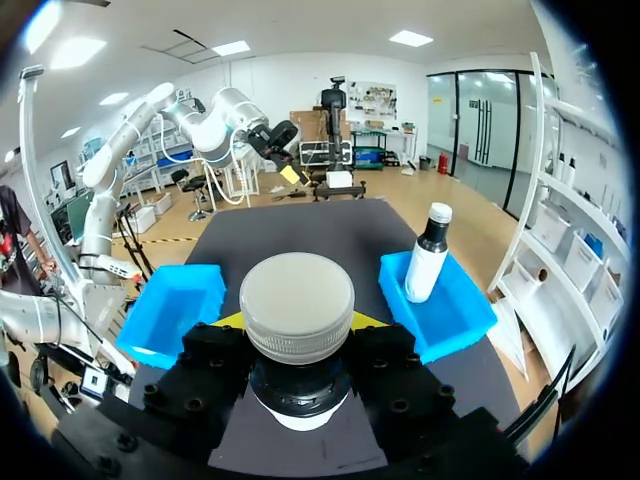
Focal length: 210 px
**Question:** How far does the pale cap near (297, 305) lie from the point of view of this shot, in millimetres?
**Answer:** From the lens, the pale cap near (297, 305) is about 70 mm away.

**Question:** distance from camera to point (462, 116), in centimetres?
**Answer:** Point (462, 116) appears at a camera distance of 283.6 cm.

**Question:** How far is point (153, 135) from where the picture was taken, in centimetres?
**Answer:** In this image, the depth of point (153, 135) is roughly 335.7 cm.

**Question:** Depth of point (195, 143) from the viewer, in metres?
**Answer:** From the viewpoint of this photo, point (195, 143) is 0.492 m away.

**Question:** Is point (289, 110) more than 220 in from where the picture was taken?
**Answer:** no

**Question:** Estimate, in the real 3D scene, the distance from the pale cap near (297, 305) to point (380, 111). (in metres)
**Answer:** Measured in 3D, the distance from the pale cap near (297, 305) to point (380, 111) is 5.020 m.

